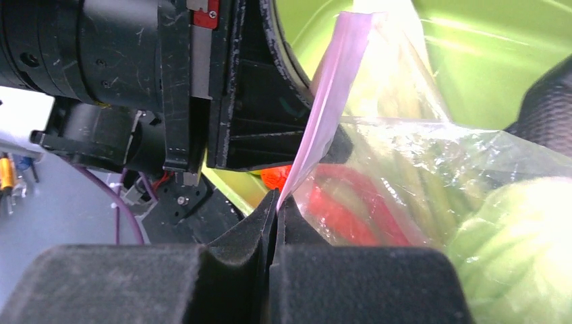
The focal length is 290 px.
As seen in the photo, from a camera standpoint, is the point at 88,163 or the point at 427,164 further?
the point at 88,163

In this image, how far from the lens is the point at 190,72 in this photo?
0.108m

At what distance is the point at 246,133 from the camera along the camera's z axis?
15.1 centimetres

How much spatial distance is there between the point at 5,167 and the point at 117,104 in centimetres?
69.2

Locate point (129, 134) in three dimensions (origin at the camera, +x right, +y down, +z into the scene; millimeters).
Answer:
(-174, -28, 313)

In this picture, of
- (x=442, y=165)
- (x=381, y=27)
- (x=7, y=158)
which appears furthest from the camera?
(x=7, y=158)

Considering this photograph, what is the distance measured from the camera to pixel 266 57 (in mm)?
125

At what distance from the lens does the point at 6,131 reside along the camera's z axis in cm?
25.6

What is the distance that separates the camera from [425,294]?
0.030 m

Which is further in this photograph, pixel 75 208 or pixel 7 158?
pixel 7 158

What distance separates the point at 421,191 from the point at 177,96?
0.634ft

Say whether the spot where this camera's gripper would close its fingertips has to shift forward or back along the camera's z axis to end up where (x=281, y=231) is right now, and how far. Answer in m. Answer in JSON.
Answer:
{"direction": "back", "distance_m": 0.058}

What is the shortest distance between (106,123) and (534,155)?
366 millimetres

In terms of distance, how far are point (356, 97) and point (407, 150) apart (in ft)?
0.273

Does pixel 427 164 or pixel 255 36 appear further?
pixel 427 164

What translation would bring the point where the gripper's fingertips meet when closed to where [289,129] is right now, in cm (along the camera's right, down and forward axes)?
(0.5, -3.5, 1.0)

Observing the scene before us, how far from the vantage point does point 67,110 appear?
0.916ft

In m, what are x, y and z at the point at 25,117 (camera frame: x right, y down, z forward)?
(-0.239, -0.039, 0.261)

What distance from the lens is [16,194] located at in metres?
0.572

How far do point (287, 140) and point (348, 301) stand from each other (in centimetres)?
13.8

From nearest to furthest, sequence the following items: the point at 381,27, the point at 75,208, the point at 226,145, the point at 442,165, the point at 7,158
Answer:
1. the point at 226,145
2. the point at 442,165
3. the point at 381,27
4. the point at 75,208
5. the point at 7,158

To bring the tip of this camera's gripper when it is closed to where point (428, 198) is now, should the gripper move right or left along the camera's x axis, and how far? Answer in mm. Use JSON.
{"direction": "right", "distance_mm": 113}

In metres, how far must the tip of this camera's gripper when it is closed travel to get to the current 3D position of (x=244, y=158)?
0.031

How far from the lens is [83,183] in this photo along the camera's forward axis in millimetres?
487

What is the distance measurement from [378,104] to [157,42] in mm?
214

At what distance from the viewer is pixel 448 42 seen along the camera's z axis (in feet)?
0.928

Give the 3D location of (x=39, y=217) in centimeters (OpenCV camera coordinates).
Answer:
(-45.3, 10.1, 52.1)
